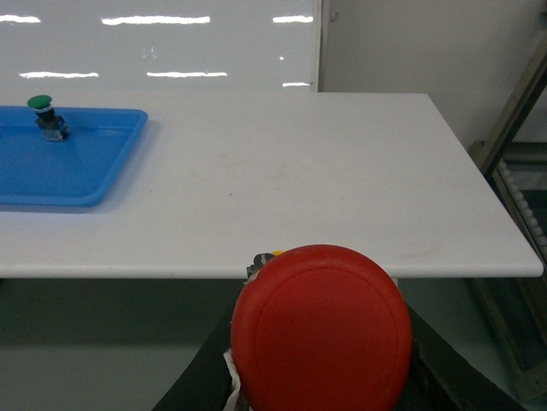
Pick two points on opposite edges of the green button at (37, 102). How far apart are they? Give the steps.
Physical size: about 3.7 cm
Opposite edges: (27, 102), (49, 102)
Size in the image = 49 - 27 = 22 px
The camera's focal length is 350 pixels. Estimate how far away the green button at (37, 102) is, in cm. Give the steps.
Distance from the camera = focal length * physical size / size in the image = 350 * 3.7 / 22 = 58.9 cm
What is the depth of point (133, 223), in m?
0.50
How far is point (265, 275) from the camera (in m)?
0.07
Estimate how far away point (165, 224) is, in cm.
50.0
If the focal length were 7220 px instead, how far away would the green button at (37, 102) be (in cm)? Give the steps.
Distance from the camera = focal length * physical size / size in the image = 7220 * 3.7 / 22 = 1214.3 cm
